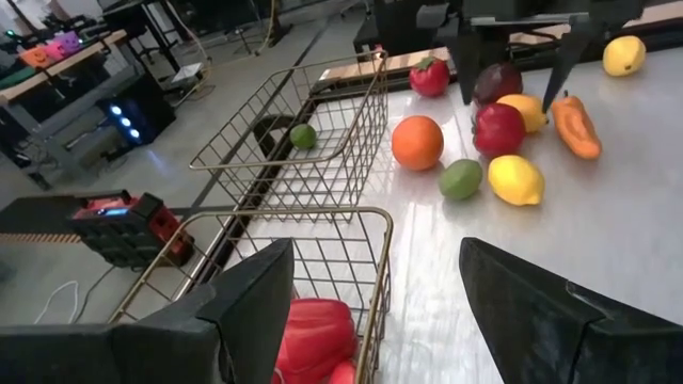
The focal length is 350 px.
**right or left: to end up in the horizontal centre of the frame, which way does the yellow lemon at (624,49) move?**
Left

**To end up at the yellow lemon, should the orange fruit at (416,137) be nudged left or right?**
Right

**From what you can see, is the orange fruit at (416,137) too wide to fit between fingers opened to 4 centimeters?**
Yep

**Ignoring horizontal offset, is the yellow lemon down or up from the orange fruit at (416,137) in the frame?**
Up

